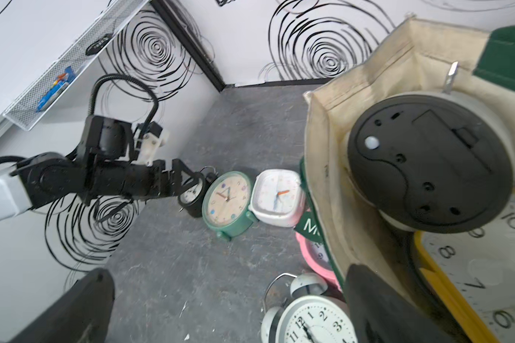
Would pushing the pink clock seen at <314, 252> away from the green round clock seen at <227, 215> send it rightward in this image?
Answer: yes
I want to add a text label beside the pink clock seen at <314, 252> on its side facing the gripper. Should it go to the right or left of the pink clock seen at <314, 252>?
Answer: left
